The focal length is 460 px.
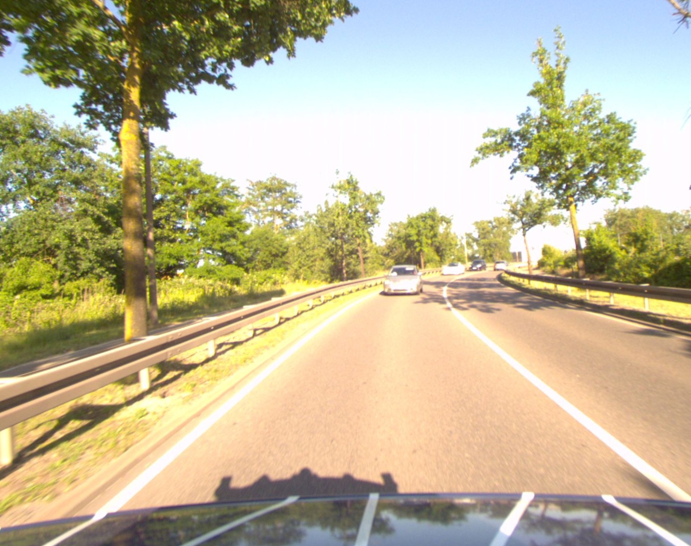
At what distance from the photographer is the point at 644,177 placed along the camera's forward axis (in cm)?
1648

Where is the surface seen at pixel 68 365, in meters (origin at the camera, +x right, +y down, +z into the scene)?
(-5.11, 1.71, 8.89)

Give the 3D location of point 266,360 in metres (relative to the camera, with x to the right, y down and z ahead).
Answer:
(-1.31, 1.50, 7.98)

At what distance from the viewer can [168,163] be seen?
1362 inches

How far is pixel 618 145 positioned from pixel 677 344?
9.99 meters

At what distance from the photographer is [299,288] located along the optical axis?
98.7 feet

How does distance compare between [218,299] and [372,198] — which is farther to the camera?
[372,198]

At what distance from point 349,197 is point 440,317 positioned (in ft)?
60.4

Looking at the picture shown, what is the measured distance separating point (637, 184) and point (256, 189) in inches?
1824

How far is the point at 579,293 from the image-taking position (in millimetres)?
17125

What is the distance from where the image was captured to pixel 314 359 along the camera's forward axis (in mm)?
8039

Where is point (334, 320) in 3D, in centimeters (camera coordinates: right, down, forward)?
(-26, 139, 1344)

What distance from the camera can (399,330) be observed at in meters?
10.9

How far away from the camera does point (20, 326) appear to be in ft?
49.0

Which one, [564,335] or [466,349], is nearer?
[466,349]

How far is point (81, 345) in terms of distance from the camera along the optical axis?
36.7 feet

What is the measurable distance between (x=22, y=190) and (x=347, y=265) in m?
26.2

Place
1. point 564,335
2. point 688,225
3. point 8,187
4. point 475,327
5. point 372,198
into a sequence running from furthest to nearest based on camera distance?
point 372,198 > point 8,187 > point 688,225 > point 475,327 > point 564,335

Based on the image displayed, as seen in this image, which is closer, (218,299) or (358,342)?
(358,342)

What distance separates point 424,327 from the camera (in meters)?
11.3

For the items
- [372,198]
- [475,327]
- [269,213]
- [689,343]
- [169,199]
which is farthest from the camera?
[269,213]

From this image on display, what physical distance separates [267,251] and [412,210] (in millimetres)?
24253

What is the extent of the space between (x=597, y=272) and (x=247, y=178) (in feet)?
140
